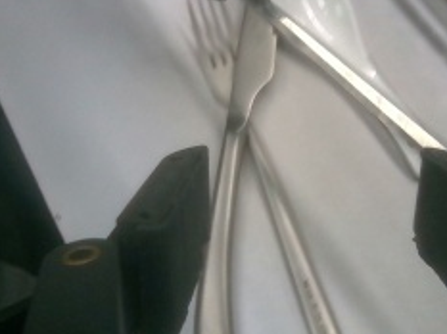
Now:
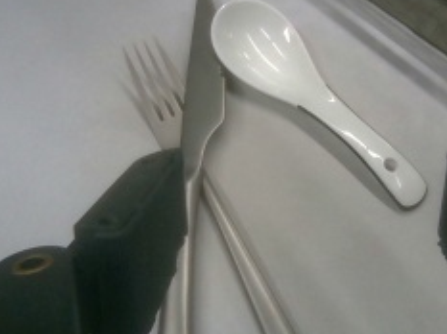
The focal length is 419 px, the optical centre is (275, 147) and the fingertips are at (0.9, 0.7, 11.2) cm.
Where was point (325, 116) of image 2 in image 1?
[362, 88]
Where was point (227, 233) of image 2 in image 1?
[266, 179]
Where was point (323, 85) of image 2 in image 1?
[365, 57]
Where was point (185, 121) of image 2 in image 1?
[236, 73]
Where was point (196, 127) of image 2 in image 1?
[246, 80]
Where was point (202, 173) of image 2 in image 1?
[248, 124]
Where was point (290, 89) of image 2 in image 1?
[335, 57]
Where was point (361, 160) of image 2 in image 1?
[387, 131]
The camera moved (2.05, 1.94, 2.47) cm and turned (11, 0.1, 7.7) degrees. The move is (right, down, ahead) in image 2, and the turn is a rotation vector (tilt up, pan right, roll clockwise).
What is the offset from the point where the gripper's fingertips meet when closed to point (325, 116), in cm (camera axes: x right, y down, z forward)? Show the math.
Match in image 1: (362, 88)
Lens distortion: small
Corrected for the turn = (362, 88) rotated by (-11, -0.1, -7.7) degrees = (357, 158)
Disparity in y = 158 − 116 = 42 px
Pixels from centre = 158 − 147 = 11 px
Depth = (focal length × move down − pixels from centre × move ahead) ÷ disparity = (419 × 1.94 − 11 × 2.47) ÷ 42 = (812.86 − 27.17) ÷ 42 = 785.69 ÷ 42 = 18.7 cm
Right of the camera = (x − centre x) × depth ÷ focal length = (325 − 275) × 18.7 ÷ 419 = 2.2 cm
Down from the camera = (y − centre y) × depth ÷ focal length = (116 − 147) × 18.7 ÷ 419 = -1.4 cm
Offset = (right, down, depth) − fingertips = (2.2, -1.4, 18.7) − (0.9, 0.7, 11.2) = (1.3, -2.1, 7.5) cm
Between the fingers? no
